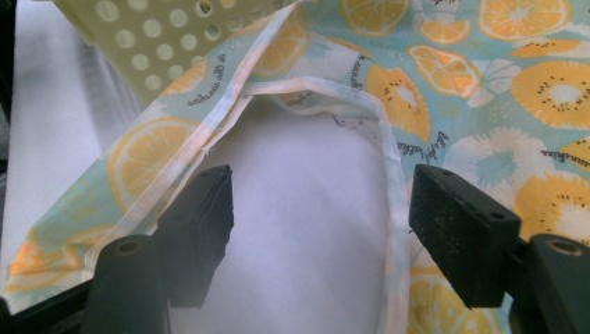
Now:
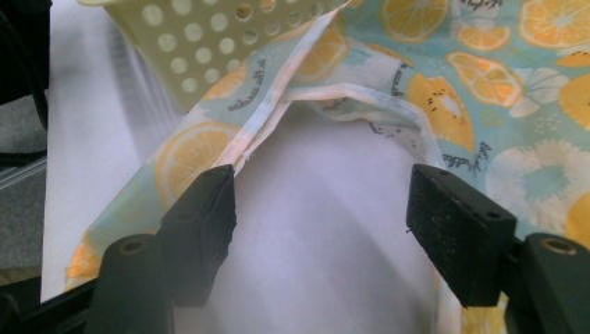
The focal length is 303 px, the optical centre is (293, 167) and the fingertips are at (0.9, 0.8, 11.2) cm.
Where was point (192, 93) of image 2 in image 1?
[156, 90]
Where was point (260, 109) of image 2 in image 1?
[220, 103]
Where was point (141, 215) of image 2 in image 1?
[92, 211]
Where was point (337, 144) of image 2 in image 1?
[301, 137]
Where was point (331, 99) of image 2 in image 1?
[294, 93]
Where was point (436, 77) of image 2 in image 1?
[394, 68]
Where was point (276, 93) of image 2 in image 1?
[236, 88]
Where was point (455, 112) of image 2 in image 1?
[411, 102]
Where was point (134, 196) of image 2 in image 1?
[84, 193]
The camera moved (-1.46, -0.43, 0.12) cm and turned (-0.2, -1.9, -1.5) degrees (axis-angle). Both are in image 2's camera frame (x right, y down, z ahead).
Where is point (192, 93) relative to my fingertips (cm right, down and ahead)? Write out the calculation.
Same point in image 1: (156, 90)
Lens distortion: small
With the camera's turn undone = (156, 90) rotated by (0.2, 1.9, 1.5) degrees = (170, 87)
Disparity in x = 170 - 192 = -22 px
Pixels from centre = 170 - 293 = -123 px
Depth = (focal length · move right - pixels from centre · move ahead) / disparity = (303 · (-1.46) - (-123) · 0.12) / (-22) = (-442.38 - (-14.76)) / (-22) = -427.62 / (-22) = 19.4 cm
Right of the camera = (x - centre x) · depth / focal length = (192 - 293) · 19.4 / 303 = -6.5 cm
Down from the camera = (y - centre y) · depth / focal length = (93 - 167) · 19.4 / 303 = -4.7 cm
From the fingertips = (right, down, depth) - fingertips = (-6.5, -4.7, 19.4) - (0.9, 0.8, 11.2) = (-7.4, -5.5, 8.2) cm
Between the fingers? no
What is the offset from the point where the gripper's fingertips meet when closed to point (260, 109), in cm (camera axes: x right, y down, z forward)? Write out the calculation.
Same point in image 1: (220, 103)
Lens distortion: small
With the camera's turn undone = (220, 103) rotated by (0.2, 1.9, 1.5) degrees = (232, 101)
Disparity in x = 232 - 260 = -28 px
Pixels from centre = 232 - 293 = -61 px
Depth = (focal length · move right - pixels from centre · move ahead) / disparity = (303 · (-1.46) - (-61) · 0.12) / (-28) = (-442.38 - (-7.32)) / (-28) = -435.06 / (-28) = 15.5 cm
Right of the camera = (x - centre x) · depth / focal length = (260 - 293) · 15.5 / 303 = -1.7 cm
Down from the camera = (y - centre y) · depth / focal length = (109 - 167) · 15.5 / 303 = -3.0 cm
From the fingertips = (right, down, depth) - fingertips = (-1.7, -3.0, 15.5) - (0.9, 0.8, 11.2) = (-2.6, -3.8, 4.3) cm
Between the fingers? no
